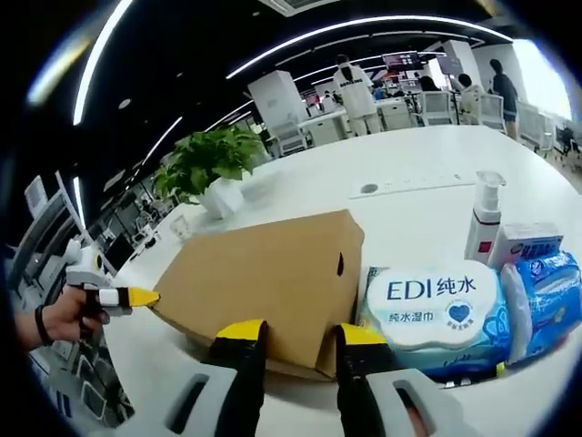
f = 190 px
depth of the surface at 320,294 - 0.120 m
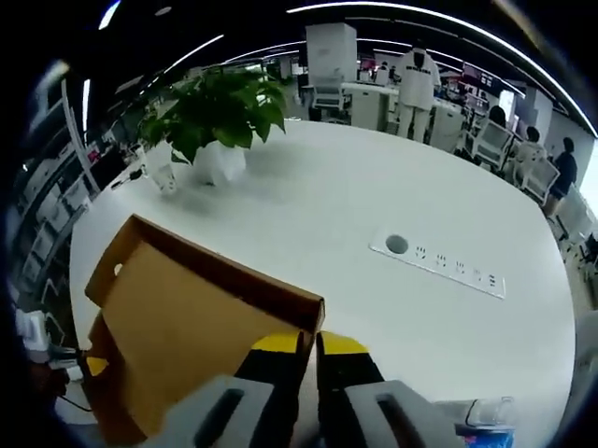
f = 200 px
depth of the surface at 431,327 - 0.220 m
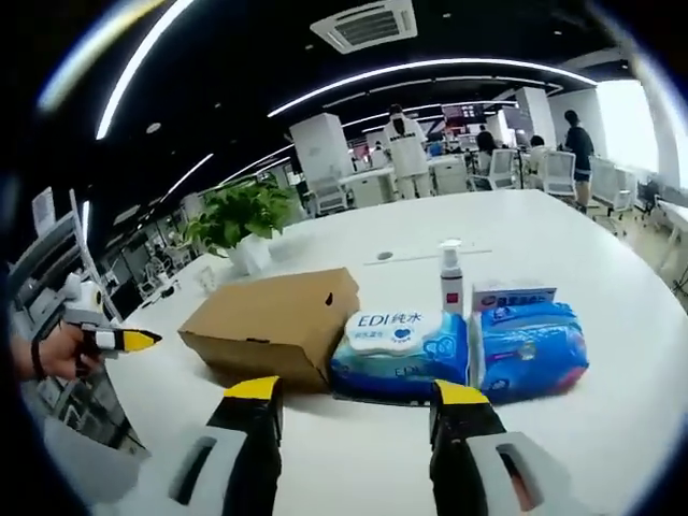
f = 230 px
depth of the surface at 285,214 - 0.694 m
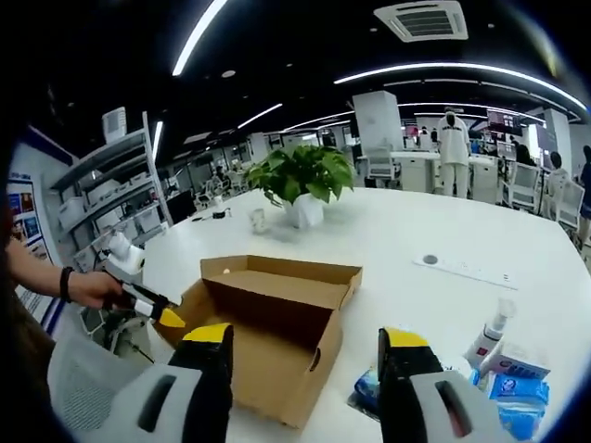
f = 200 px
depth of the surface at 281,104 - 4.679 m
